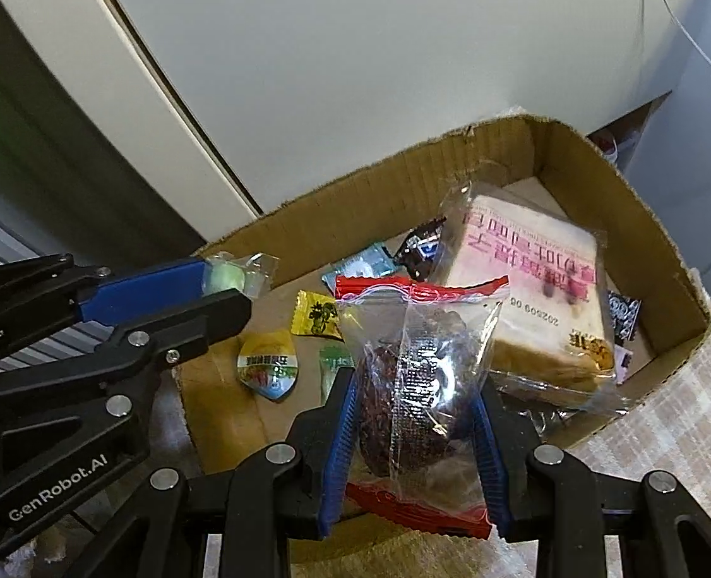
### How far is the spot at pixel column 271, row 146 from where the picture was taken?
a) 45.9 cm
b) 178.5 cm
c) 23.3 cm
d) 90.5 cm
c

### am i right that the spot at pixel column 432, row 469 is further from camera than the spot at pixel column 612, row 106
a) Yes
b) No
b

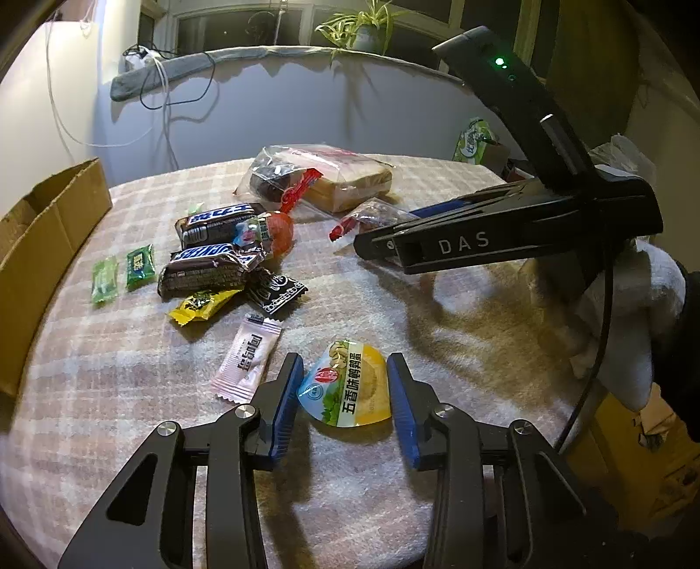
### How far is the spot at pixel column 159, row 283 from where the picture was taken?
a) 2.6 cm
b) 7.9 cm
c) 4.5 cm
d) 13.9 cm
d

### am i right that the spot at pixel column 503, row 284 is further from camera than the spot at pixel column 132, row 421
a) No
b) Yes
b

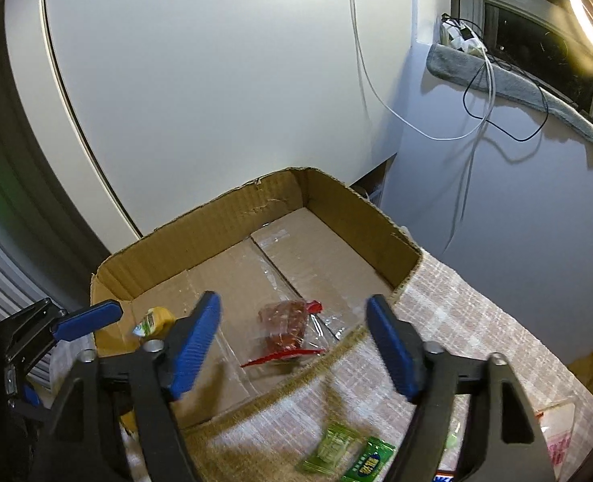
### How far is the spot at pixel column 108, row 331 from where the picture was taken?
a) 15.8 cm
b) 99.2 cm
c) 53.7 cm
d) 29.1 cm
a

### am i right that the spot at pixel column 487, row 139 is further from camera than the spot at pixel column 267, row 310
a) No
b) Yes
b

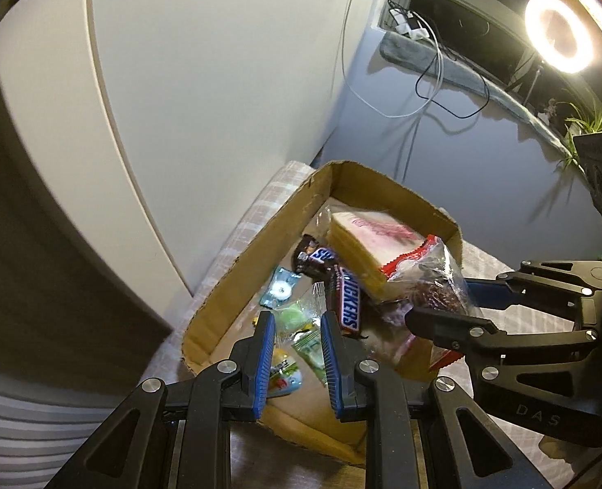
### How far is the spot at pixel column 126, row 147 from where the picture was taken?
a) 9.2 cm
b) 5.8 cm
c) 23.2 cm
d) 14.6 cm
a

### am i right that the spot at pixel column 87, row 237 is further from camera than the spot at pixel column 289, row 83
a) No
b) Yes
a

